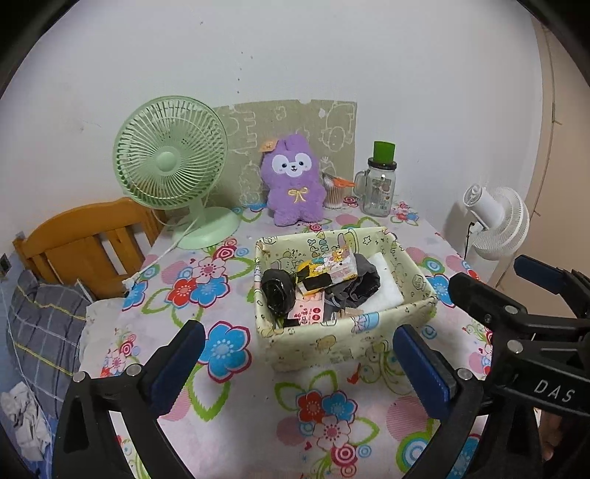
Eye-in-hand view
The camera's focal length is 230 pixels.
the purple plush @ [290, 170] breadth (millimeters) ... 122
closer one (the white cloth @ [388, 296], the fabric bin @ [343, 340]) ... fabric bin
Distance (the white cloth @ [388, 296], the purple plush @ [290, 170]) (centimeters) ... 35
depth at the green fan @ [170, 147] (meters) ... 0.29
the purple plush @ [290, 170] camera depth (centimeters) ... 48
